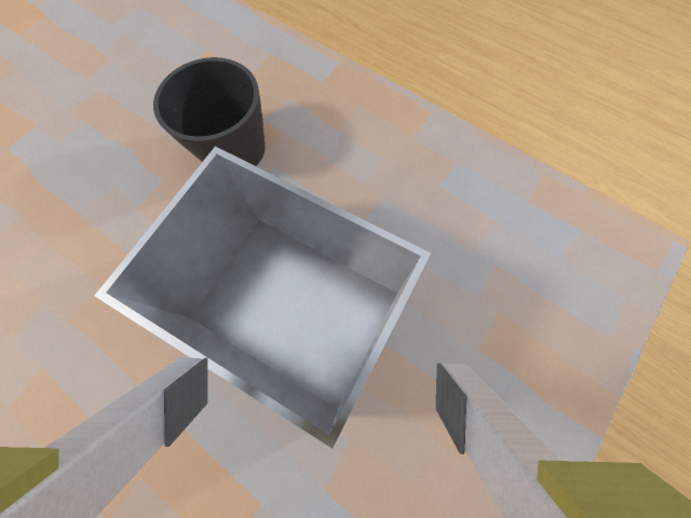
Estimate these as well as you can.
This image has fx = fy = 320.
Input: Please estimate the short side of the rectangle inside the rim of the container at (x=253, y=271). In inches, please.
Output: 4 in.
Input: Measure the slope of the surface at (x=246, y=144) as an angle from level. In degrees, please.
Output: 80 deg.
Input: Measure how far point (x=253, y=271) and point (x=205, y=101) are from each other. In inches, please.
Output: 7 in.
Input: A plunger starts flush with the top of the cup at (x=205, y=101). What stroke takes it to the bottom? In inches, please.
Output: 3 in.
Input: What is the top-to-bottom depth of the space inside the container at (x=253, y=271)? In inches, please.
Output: 4 in.
